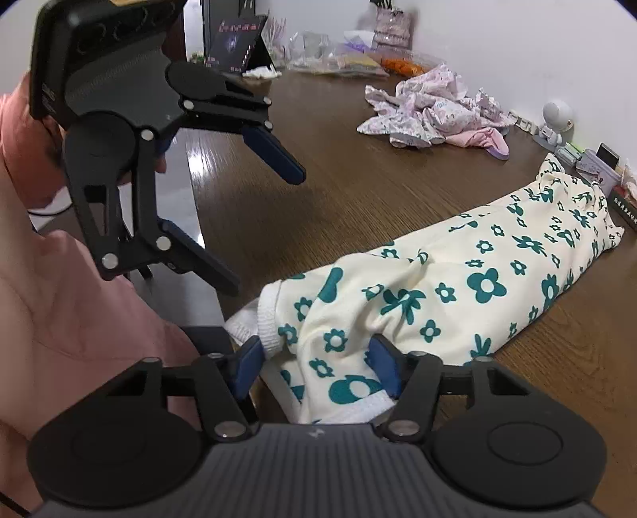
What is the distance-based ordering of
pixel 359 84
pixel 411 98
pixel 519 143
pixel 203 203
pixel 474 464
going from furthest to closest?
pixel 359 84
pixel 519 143
pixel 411 98
pixel 203 203
pixel 474 464

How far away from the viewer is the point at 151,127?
13.2 cm

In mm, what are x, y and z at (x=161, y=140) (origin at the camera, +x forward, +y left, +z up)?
(137, 87, 73)

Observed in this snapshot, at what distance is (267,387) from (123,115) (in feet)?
0.556

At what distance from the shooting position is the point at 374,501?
3.6cm

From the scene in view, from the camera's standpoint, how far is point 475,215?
0.238 m

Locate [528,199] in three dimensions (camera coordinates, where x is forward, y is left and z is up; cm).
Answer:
(26.3, -23.1, 8.0)

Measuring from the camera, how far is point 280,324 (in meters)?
0.138

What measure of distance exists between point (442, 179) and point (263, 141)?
22.3 cm

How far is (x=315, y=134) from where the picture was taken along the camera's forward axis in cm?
38.0

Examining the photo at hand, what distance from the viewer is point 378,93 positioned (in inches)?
19.20

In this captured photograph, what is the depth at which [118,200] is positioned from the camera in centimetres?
11.5

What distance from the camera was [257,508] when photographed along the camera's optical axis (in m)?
0.034

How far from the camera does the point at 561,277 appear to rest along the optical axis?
192 mm

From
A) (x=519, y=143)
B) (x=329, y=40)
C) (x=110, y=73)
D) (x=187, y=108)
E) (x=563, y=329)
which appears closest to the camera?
(x=110, y=73)

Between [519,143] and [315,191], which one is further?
[519,143]

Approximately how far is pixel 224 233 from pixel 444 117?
1.169ft

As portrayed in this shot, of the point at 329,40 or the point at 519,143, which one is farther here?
the point at 329,40

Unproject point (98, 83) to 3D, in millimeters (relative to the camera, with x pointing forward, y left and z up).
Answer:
(104, 121, 103)

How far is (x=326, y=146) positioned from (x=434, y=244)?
0.705 ft

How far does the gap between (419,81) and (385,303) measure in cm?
50.8

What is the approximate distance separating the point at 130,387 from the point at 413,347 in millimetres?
138

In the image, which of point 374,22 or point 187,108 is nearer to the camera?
point 187,108
